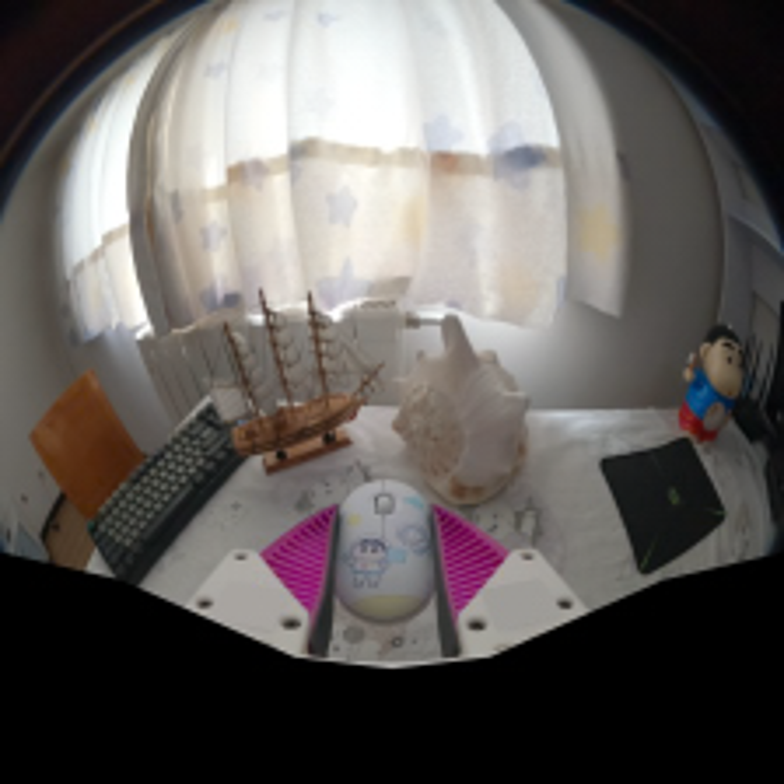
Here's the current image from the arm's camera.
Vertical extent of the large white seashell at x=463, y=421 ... 16 cm
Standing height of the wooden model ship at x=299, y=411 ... 19 cm
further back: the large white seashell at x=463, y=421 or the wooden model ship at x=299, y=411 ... the wooden model ship
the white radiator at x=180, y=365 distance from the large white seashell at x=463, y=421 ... 81 cm
